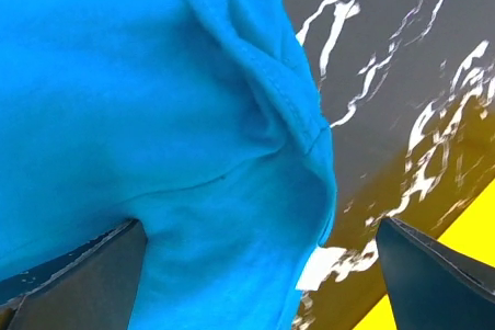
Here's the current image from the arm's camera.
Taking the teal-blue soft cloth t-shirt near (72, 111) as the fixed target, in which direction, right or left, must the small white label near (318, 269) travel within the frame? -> Left.
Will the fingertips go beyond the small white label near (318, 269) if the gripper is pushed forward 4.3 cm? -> Yes.
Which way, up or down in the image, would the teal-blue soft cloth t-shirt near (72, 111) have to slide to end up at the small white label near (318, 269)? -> Down.
